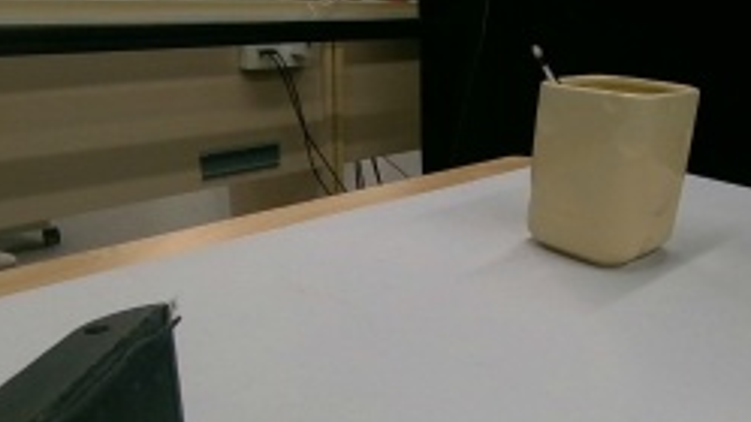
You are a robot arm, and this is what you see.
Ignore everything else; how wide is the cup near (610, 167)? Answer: 9.5 centimetres
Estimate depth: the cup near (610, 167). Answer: 39.3 centimetres
